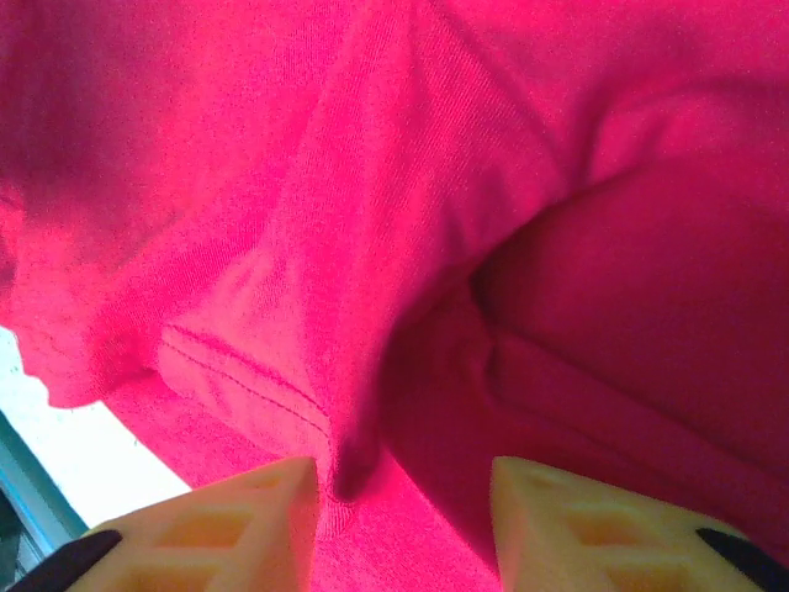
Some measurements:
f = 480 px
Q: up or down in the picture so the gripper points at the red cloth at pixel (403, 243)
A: Up
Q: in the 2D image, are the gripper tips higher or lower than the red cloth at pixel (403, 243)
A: Lower
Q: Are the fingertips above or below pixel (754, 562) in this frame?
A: Above
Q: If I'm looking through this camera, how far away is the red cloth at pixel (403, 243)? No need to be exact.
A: 8 cm
